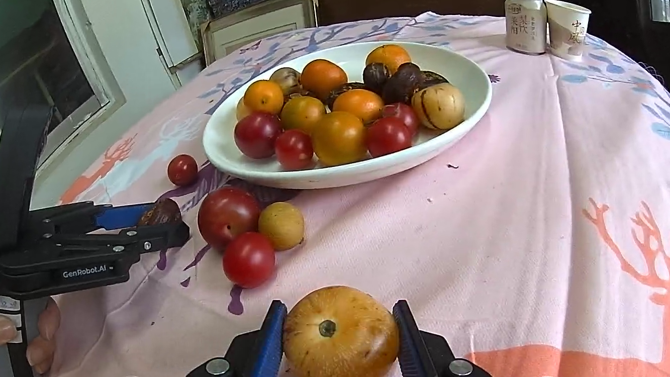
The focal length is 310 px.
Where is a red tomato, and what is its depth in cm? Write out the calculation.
Location: (248, 263)
Opposite edges: (229, 278), (271, 242)
Size in the image = √((271 − 229)² + (278 − 242)²) = 55 px
True size ≈ 3.0 cm
Distance from the camera = focal length × true size ÷ size in the image = 310 × 3.0 ÷ 55 = 16.9 cm
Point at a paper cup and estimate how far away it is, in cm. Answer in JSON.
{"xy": [569, 27], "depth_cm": 26.6}
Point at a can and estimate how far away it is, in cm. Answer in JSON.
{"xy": [527, 18], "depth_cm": 29.5}
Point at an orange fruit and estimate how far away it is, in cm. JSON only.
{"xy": [320, 75], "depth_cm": 26.6}
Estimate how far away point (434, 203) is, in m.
0.182
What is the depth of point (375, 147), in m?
0.188
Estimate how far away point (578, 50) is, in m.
0.287
